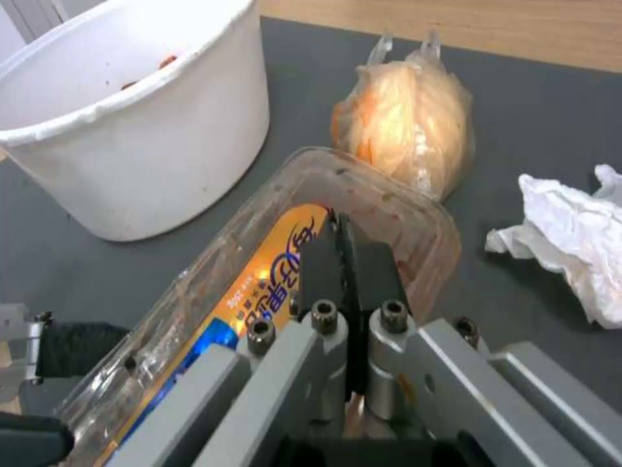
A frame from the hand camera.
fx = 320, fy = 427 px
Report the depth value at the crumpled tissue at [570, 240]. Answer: The camera is separated from the crumpled tissue at [570, 240] by 134 mm.
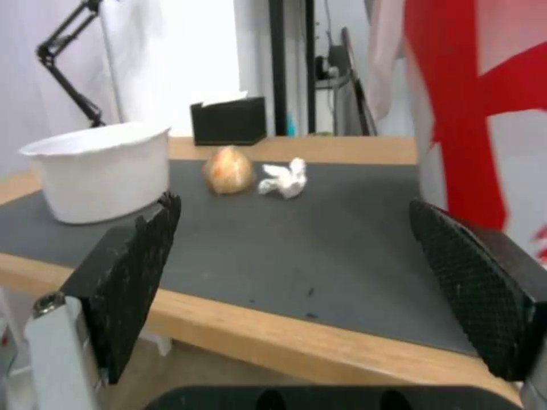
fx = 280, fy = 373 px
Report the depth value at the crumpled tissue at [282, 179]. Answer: The camera is separated from the crumpled tissue at [282, 179] by 450 mm.
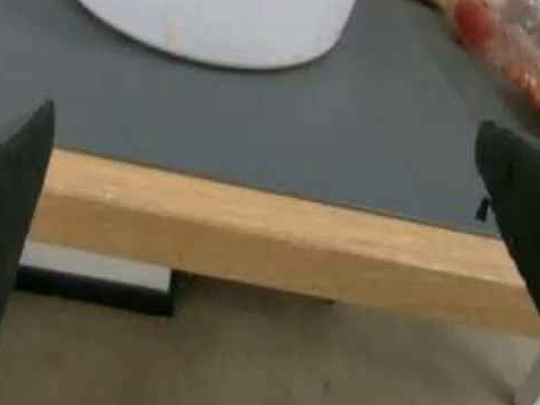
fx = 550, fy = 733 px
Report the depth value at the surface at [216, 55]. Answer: The camera is separated from the surface at [216, 55] by 293 mm.
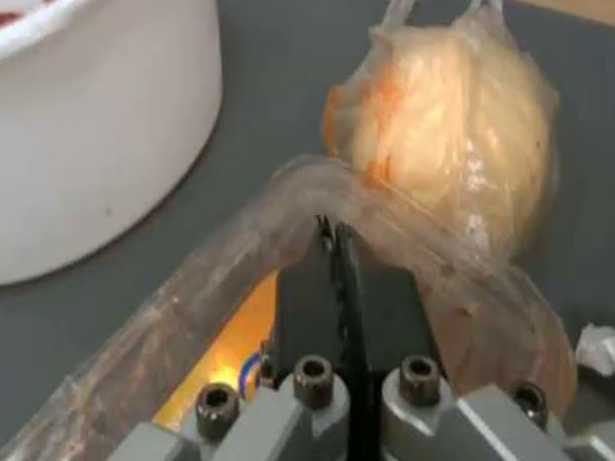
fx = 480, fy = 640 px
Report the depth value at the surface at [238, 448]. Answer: The camera is separated from the surface at [238, 448] by 73 mm.
